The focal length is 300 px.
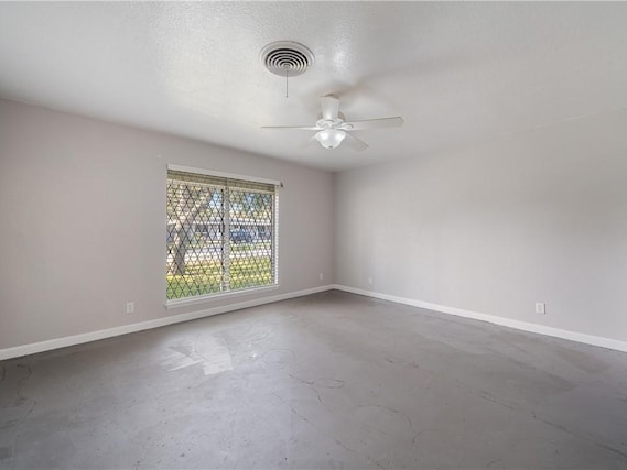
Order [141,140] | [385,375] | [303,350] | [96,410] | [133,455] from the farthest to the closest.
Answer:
[141,140] → [303,350] → [385,375] → [96,410] → [133,455]

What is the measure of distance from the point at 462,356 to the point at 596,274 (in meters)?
1.73

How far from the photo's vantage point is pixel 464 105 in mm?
2843

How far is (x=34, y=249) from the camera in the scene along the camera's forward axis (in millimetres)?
2897

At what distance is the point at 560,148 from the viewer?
332cm

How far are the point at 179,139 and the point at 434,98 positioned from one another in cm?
307

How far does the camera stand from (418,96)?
2649 mm

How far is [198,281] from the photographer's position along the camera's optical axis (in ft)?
13.5

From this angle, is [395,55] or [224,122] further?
[224,122]

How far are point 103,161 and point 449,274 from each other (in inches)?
182

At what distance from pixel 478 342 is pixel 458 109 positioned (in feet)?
8.02

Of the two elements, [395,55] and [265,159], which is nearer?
[395,55]

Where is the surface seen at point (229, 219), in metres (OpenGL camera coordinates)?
(-1.26, 0.23, -4.47)

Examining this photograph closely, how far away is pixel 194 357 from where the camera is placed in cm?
282

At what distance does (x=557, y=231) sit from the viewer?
3351mm

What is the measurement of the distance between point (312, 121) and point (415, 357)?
2.64 meters

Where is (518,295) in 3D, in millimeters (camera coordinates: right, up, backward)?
(2523, -745, -3644)

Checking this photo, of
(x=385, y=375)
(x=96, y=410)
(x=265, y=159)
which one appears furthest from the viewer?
(x=265, y=159)

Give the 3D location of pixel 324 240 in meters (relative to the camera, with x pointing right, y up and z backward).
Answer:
(0.22, -0.11, -5.86)

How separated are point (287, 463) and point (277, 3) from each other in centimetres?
243

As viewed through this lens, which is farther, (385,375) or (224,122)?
(224,122)

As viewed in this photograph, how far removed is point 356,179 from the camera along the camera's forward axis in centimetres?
560

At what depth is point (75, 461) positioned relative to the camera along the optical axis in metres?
1.54
